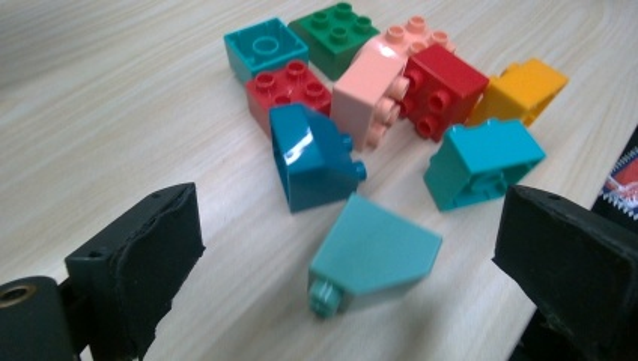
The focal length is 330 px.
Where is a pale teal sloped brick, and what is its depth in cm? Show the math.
Location: (376, 256)
Edges: (321, 247), (401, 286)
Size in pixels = √((401 - 321)² + (286 - 247)²) = 89 px
Physical size ≈ 2.6 cm
Depth = focal length × physical size / size in pixels = 330 × 2.6 / 89 = 9.6 cm
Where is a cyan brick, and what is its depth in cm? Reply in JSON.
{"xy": [483, 160], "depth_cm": 11.9}
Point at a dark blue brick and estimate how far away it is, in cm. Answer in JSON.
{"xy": [312, 158], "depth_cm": 11.7}
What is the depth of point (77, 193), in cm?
13.9
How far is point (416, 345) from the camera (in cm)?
11.2
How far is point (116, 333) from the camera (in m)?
0.060
